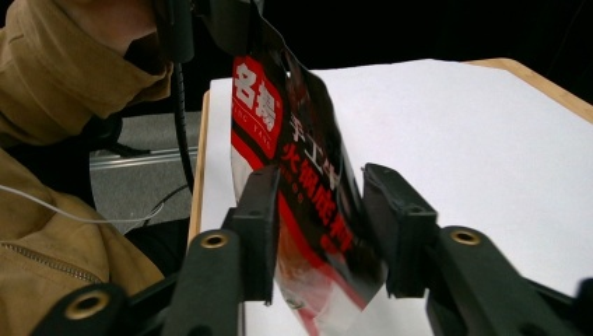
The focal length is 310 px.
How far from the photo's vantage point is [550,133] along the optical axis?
1.281 feet

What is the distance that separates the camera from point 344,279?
0.361 feet

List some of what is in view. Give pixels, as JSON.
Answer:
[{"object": "packet", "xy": [301, 160]}]

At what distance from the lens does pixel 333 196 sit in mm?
97

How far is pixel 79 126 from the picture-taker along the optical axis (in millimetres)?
353

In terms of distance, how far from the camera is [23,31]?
262mm

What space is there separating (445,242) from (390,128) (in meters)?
0.358

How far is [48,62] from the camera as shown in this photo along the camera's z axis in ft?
0.862

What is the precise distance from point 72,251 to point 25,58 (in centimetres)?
18.2

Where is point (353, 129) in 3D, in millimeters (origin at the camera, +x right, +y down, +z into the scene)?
(76, -51, 404)

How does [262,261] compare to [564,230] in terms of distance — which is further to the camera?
[564,230]

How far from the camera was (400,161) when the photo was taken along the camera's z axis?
357 millimetres

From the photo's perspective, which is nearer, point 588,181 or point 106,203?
point 588,181

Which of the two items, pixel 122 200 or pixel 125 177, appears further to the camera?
pixel 125 177

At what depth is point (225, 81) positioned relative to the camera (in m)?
0.506

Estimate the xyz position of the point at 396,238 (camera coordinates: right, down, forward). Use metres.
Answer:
(0.025, 0.018, 0.076)

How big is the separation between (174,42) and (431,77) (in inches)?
16.84

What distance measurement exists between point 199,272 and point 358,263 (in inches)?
2.21
